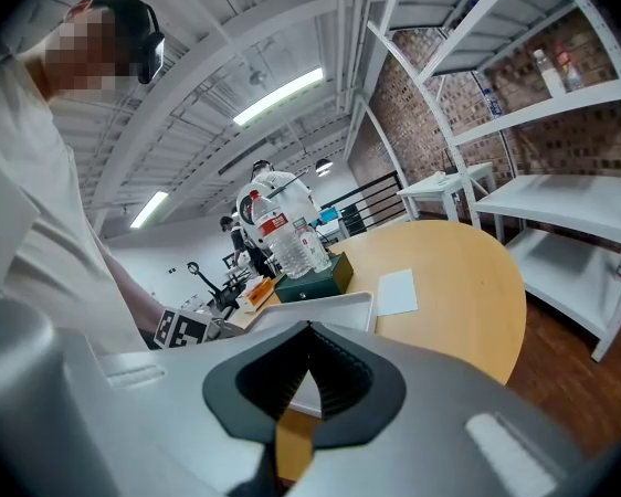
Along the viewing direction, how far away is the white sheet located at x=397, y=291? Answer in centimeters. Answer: 35.4 centimeters
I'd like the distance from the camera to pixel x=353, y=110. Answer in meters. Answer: 2.921 meters
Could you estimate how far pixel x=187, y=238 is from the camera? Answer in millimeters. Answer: 3808 millimeters
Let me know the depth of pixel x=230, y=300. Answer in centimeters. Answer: 206.5 centimeters
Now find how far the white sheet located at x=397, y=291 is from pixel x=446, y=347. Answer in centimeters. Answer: 18.0 centimeters
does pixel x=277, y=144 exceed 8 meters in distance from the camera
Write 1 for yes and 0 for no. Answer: 0
